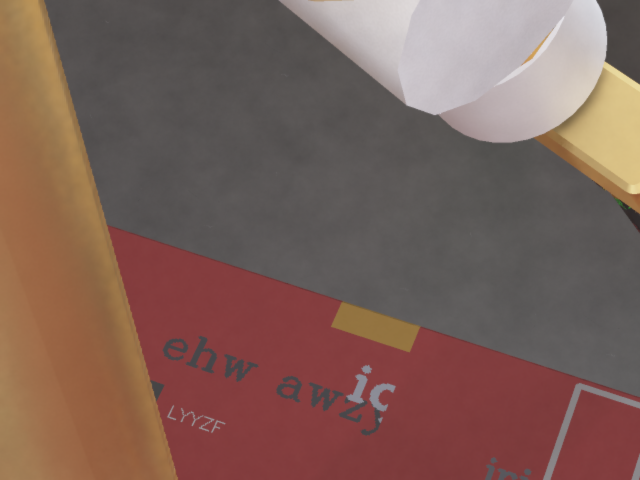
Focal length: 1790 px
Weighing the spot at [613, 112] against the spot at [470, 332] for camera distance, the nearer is the spot at [613, 112].
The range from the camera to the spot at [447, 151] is 2.01 m.
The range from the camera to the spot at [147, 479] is 0.53 m.
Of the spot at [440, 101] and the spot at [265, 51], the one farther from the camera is the spot at [265, 51].
